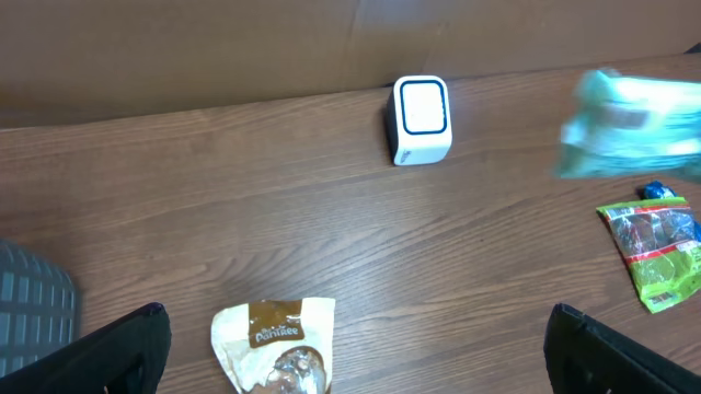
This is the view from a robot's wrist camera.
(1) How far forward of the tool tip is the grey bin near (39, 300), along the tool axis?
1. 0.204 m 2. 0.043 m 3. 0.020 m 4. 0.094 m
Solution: 1.
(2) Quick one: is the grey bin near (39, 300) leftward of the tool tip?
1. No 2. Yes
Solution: 2.
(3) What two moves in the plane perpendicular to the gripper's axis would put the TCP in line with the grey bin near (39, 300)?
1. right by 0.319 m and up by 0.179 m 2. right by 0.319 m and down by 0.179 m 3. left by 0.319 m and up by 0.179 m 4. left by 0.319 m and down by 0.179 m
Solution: 4.
